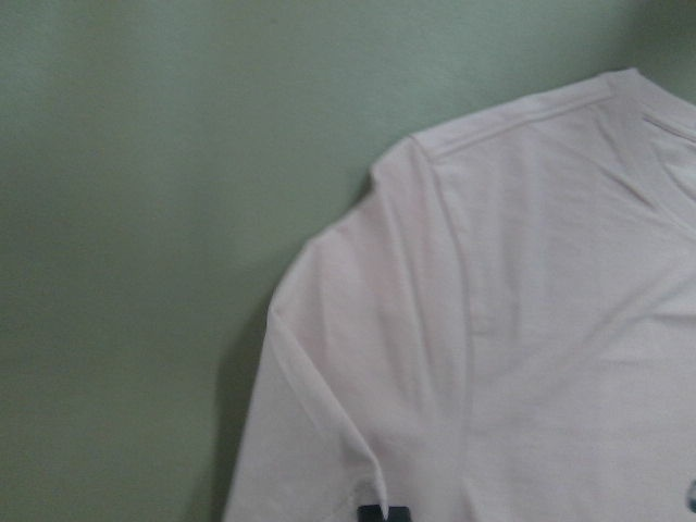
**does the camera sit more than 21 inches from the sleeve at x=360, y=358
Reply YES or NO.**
NO

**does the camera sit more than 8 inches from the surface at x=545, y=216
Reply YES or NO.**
YES

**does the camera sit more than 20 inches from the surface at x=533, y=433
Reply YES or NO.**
NO

